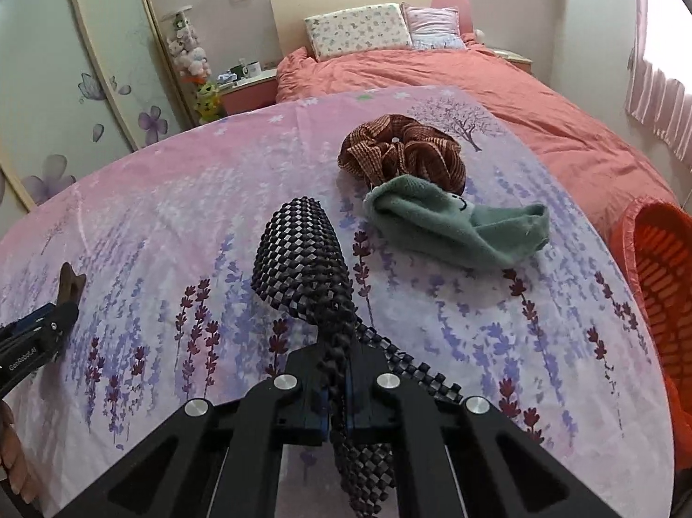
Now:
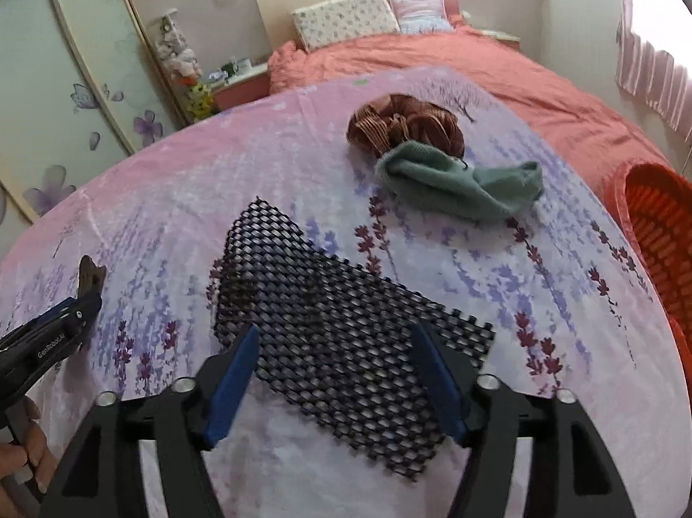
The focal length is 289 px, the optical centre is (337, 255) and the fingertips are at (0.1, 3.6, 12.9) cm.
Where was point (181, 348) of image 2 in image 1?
[147, 377]
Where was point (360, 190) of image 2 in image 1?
[346, 223]
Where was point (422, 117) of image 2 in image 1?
[422, 144]
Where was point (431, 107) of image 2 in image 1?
[433, 133]
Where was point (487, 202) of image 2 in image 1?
[484, 252]
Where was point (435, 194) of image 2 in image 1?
[426, 237]
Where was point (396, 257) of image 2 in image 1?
[376, 307]
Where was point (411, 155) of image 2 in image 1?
[404, 191]
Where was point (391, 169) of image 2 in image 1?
[380, 206]
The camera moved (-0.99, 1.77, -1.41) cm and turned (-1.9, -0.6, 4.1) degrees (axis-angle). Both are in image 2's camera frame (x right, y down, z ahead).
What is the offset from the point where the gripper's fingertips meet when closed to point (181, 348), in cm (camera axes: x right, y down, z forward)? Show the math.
Match in image 1: (147, 377)
Lens distortion: too large to triangulate
Depth by eye ~ 14.2 cm
Right of the camera ~ -9.0 cm
Down from the camera ~ 5.4 cm
Offset = (right, down, depth) - fingertips = (-9.0, 5.4, 14.2) - (0.1, 3.6, 12.9) = (-9.1, 1.8, 1.3) cm
Is that point where the fingertips would close? no
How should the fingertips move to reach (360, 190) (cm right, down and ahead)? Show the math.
Match in image 1: (346, 223)
Lens distortion: small
With the camera's turn undone = (346, 223) rotated by (1.9, 0.6, -4.1) degrees = (346, 213)
Shift in y = 213 - 190 = 23 px
Pixels from centre = 213 - 255 = -42 px
Depth = (focal length * move down - pixels from centre * move ahead) / shift = (289 * 1.77 - (-42) * (-1.41)) / 23 = (511.53 - 59.22) / 23 = 452.31 / 23 = 19.7 cm
Right of the camera ~ 1.6 cm
Down from the camera ~ -4.6 cm
Offset = (right, down, depth) - fingertips = (1.6, -4.6, 19.7) - (0.1, 3.6, 12.9) = (1.5, -8.2, 6.8) cm
Is that point where the fingertips would close? no
